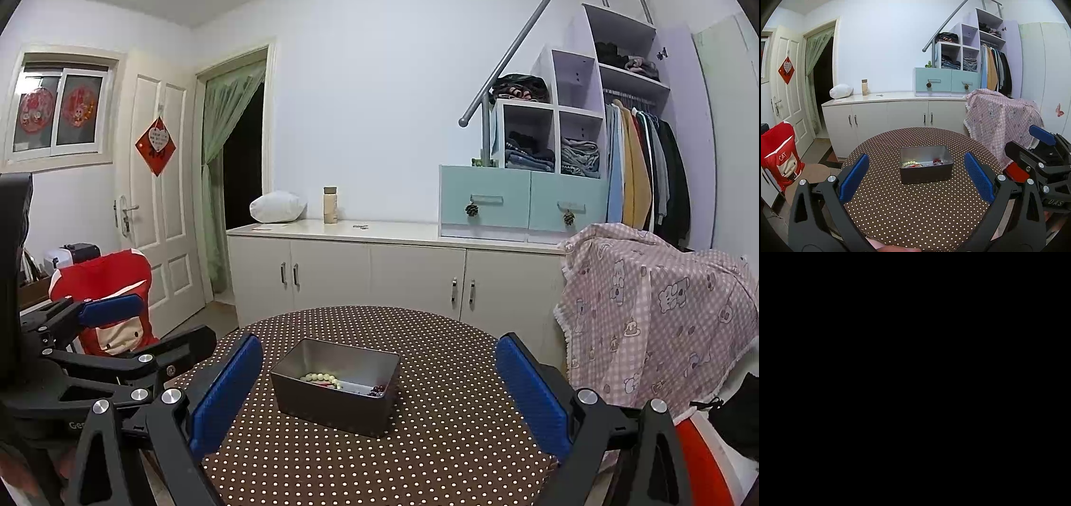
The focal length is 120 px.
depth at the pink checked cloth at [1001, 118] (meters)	0.726
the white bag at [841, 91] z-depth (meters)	1.219
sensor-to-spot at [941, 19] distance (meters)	1.179
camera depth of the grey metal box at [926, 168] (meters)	0.279
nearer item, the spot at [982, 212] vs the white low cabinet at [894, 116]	spot at [982, 212]
